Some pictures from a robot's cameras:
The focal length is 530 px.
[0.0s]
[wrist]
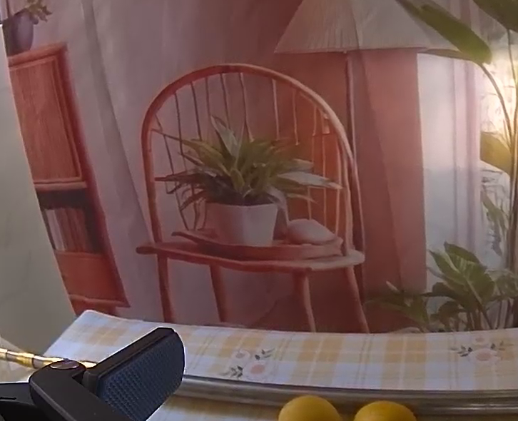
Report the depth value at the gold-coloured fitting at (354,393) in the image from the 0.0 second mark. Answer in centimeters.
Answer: About 51.8 centimeters.
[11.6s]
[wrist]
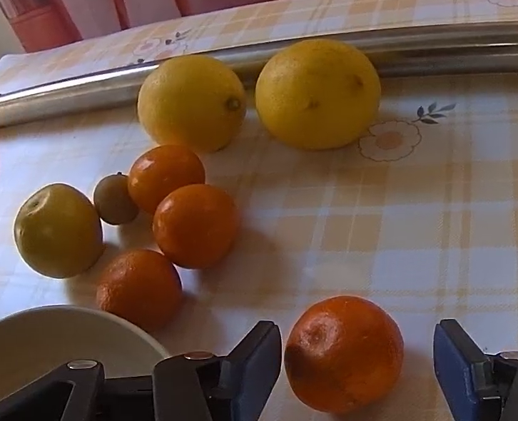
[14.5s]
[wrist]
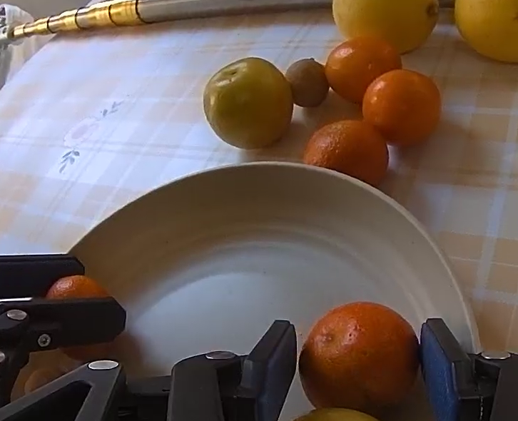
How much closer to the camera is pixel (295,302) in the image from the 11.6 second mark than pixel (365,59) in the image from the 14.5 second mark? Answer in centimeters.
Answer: 4.8 centimeters.
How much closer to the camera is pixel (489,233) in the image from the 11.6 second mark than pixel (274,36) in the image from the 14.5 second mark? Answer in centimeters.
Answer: 16.2 centimeters.
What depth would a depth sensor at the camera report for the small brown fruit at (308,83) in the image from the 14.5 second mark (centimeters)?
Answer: About 27.8 centimeters.
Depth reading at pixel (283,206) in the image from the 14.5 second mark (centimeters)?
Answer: About 22.9 centimeters.
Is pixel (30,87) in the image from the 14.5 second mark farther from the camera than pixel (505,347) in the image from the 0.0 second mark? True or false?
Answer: False.
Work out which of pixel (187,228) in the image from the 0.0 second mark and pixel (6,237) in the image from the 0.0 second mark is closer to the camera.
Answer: Pixel (187,228) in the image from the 0.0 second mark.
